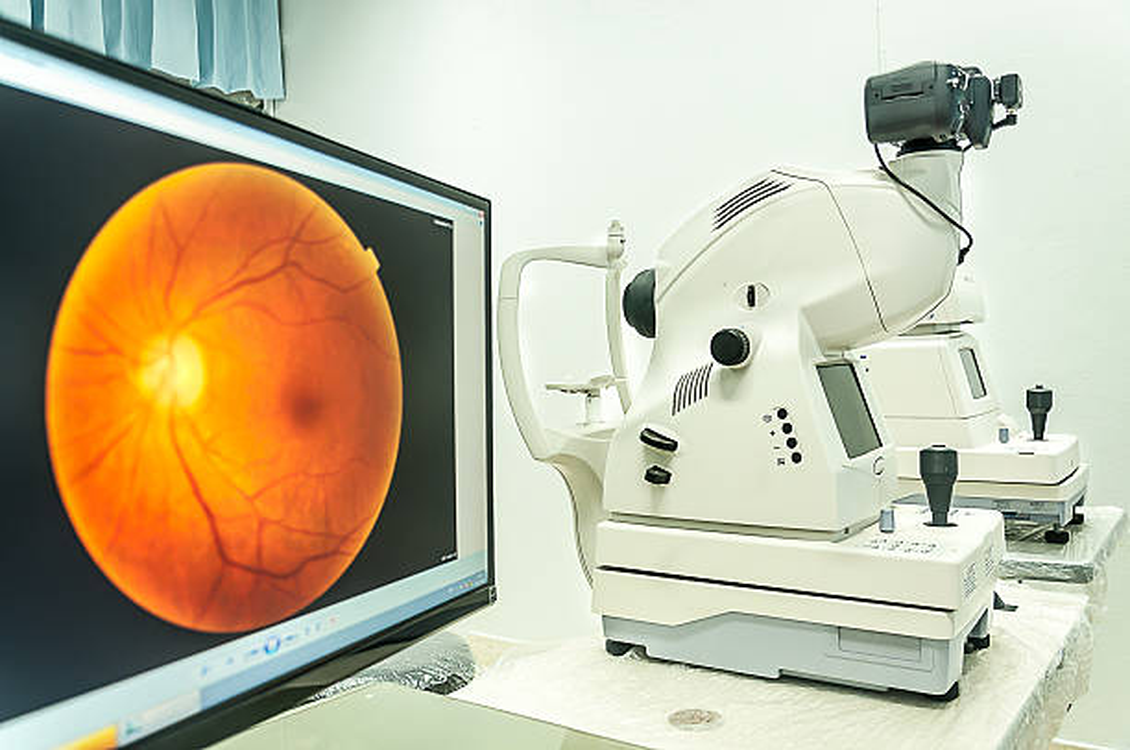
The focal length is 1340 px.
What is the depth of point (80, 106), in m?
0.795
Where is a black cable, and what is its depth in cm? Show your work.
Pixel: (931, 205)
Edge pixels: (876, 152), (972, 248)
Apparent size = √((972 - 876)² + (248 - 152)²) = 136 px
Actual size ≈ 14.0 cm
Depth = focal length · actual size / apparent size = 1340 · 14.0 / 136 = 137.9 cm
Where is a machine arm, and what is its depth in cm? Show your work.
Pixel: (512, 326)
Edge pixels: (519, 431), (613, 222)
Apparent size = √((613 - 519)² + (431 - 222)²) = 229 px
Actual size ≈ 24.8 cm
Depth = focal length · actual size / apparent size = 1340 · 24.8 / 229 = 145.1 cm
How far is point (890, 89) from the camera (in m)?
1.292
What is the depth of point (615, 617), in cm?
135.4
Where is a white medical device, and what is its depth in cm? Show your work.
Pixel: (781, 418)
Edge pixels: (732, 667), (870, 80)
Apparent size = √((870 - 732)² + (667 - 80)²) = 603 px
Actual size ≈ 58.9 cm
Depth = focal length · actual size / apparent size = 1340 · 58.9 / 603 = 130.9 cm
